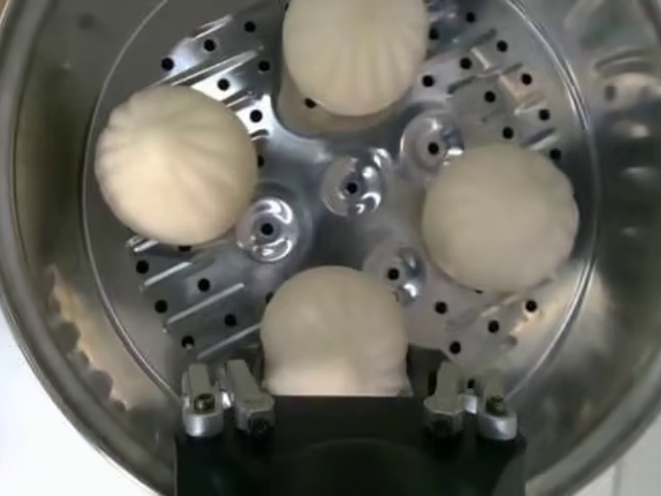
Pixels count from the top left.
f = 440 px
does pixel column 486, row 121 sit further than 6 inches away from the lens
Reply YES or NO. YES
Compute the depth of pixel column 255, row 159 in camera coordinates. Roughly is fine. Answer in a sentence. Its depth is about 9 inches.
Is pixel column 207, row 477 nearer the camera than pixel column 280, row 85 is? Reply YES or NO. YES
